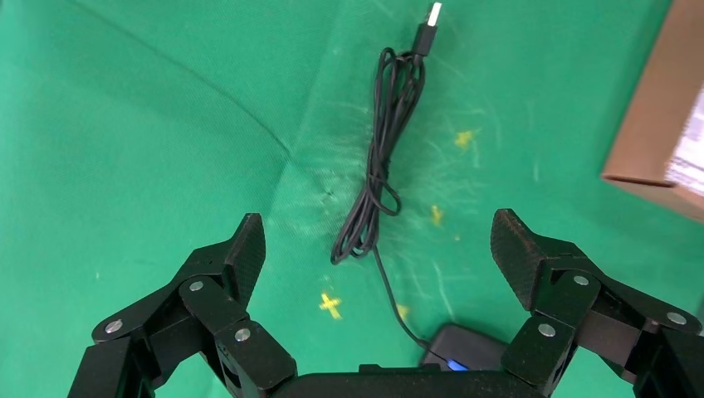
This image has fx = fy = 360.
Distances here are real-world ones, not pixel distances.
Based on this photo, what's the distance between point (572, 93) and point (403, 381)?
28 cm

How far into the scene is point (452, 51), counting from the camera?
23 cm

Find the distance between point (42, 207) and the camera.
19 cm

